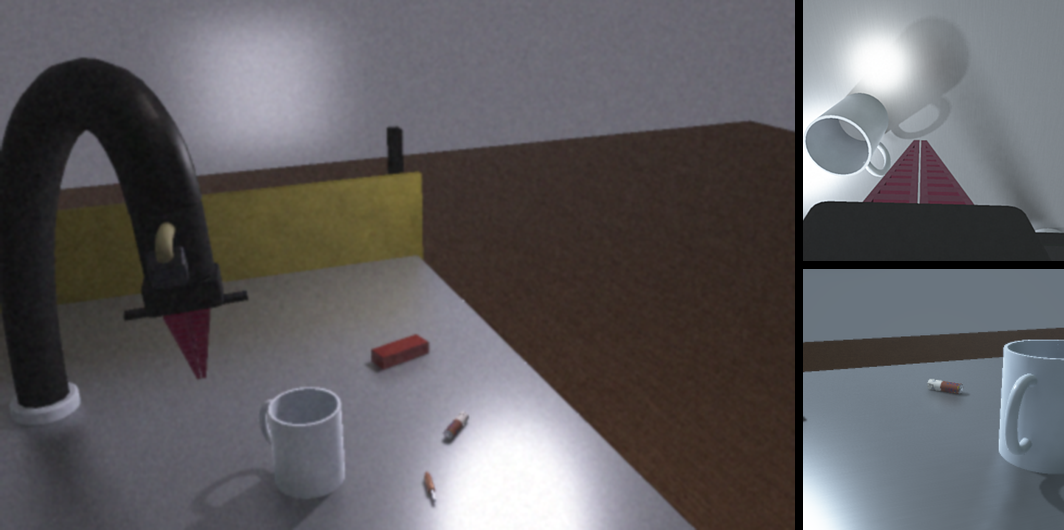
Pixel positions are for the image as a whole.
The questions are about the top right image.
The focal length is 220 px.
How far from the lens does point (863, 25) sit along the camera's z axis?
0.293 meters

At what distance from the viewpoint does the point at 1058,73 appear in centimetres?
31.5

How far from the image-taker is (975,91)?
1.078ft

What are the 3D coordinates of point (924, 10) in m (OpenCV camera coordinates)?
(-0.012, -0.157, 0.285)

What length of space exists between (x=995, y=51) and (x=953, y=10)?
78 millimetres

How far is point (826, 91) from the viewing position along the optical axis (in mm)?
333

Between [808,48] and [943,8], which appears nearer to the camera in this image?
[943,8]

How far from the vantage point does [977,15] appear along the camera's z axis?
286mm

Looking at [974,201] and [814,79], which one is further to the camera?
[974,201]

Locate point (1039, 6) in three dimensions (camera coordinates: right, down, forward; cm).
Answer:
(13.4, -15.7, 28.1)

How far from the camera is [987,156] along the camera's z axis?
1.228 ft

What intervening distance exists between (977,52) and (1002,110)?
0.312ft

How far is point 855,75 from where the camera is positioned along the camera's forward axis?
321 mm

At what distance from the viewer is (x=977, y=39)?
0.298 metres

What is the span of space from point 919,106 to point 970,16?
142mm

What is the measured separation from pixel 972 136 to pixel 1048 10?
19.7cm

